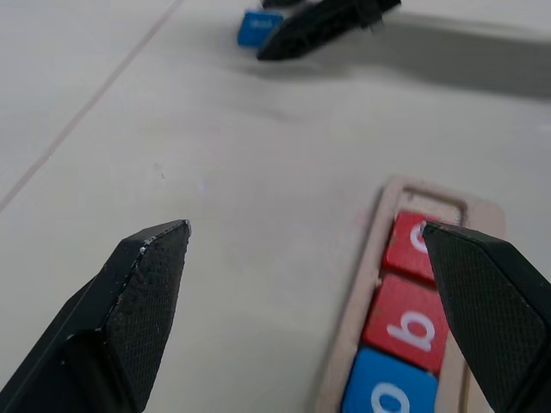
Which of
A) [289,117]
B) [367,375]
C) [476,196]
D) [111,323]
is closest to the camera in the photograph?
[111,323]

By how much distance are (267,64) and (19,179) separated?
0.537 feet

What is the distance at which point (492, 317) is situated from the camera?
0.229 ft

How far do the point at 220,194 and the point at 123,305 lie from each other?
0.388ft

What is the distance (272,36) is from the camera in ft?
0.747

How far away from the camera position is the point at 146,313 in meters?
0.071

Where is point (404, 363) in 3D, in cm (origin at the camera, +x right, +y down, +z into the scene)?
(5.0, 6.1, 13.3)

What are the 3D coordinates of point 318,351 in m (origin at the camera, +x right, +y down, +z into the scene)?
(0.017, 0.059, 0.140)

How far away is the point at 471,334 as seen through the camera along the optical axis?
0.077m

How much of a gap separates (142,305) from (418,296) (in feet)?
0.385

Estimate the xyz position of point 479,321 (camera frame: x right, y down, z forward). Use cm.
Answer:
(4.5, 2.5, 7.4)

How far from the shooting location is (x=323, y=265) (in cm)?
15.9

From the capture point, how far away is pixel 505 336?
0.215ft

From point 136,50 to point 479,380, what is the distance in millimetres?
268

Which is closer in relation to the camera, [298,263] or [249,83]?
[298,263]

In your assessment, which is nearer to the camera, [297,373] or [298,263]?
[297,373]

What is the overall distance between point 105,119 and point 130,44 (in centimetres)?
7.2

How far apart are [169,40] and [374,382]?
0.249 metres

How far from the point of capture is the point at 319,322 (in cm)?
14.6

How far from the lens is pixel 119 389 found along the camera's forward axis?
6.2 cm

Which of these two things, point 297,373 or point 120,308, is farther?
point 297,373

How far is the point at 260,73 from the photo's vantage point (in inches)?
8.71

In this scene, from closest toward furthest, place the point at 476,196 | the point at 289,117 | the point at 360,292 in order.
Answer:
the point at 360,292 → the point at 476,196 → the point at 289,117
